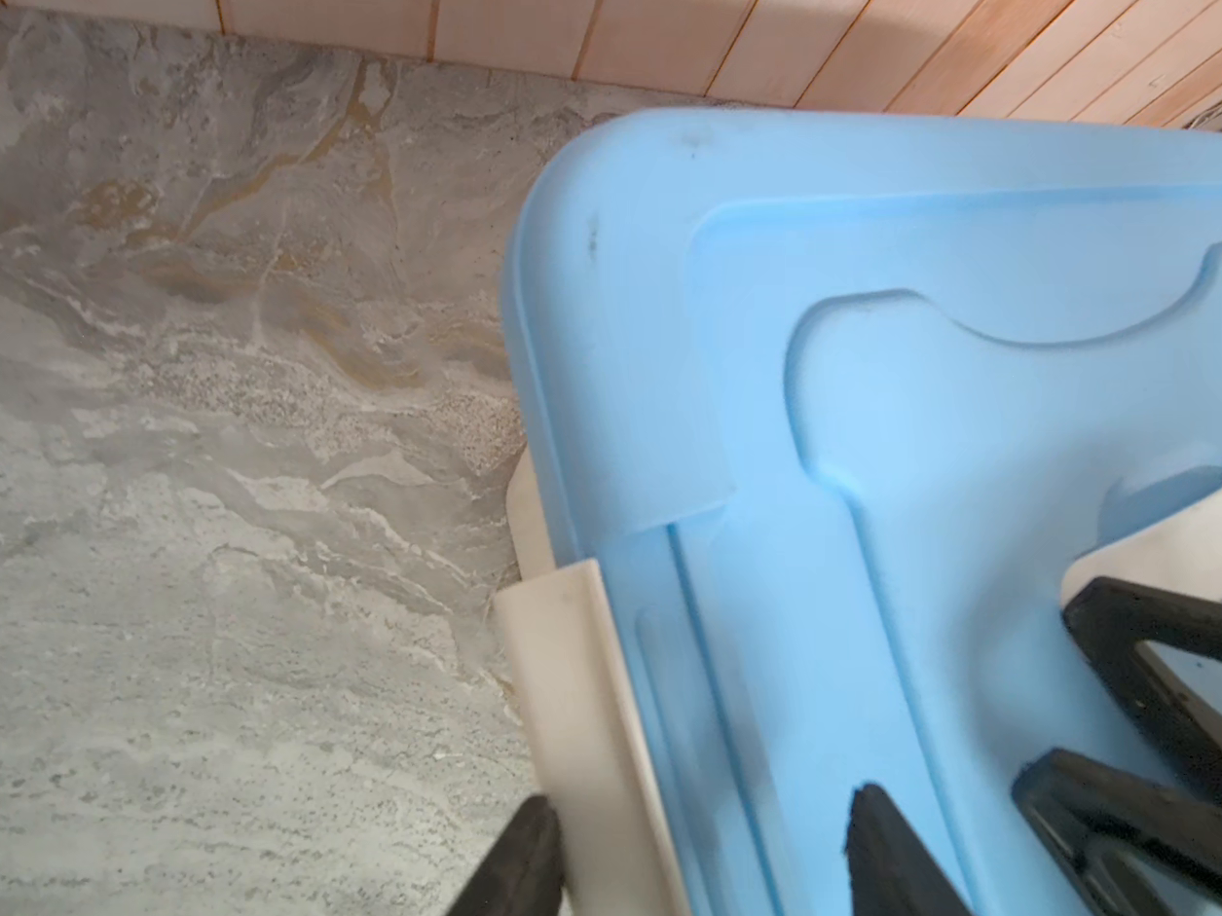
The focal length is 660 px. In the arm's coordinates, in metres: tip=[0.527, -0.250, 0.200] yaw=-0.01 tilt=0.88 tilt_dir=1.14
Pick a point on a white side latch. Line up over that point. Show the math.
White side latch: at (577, 710)
Where the gripper would land: (680, 824)
Offset right in the picture ≈ -0.017 m
Offset up in the picture ≈ 0.016 m
Picture right, in the arm's axes = (cos(yaw), sin(yaw)) = (cos(-0.01), sin(-0.01)) = (1.000, -0.010)
Picture up, in the arm's axes = (-sin(yaw), cos(yaw)) = (0.010, 1.000)
Move = offset right × picture right + offset up × picture up = -0.017 × (1.000, -0.010) + 0.016 × (0.010, 1.000) = (-0.017, 0.016) m
Target = tip + move = (0.527, -0.250) + (-0.017, 0.016) = (0.510, -0.234) m
Length of the move = √((-0.017)² + 0.016²) = 0.023 m
Lined up already (within 0.02 m)? 0.023 ≥ 0.02, so no
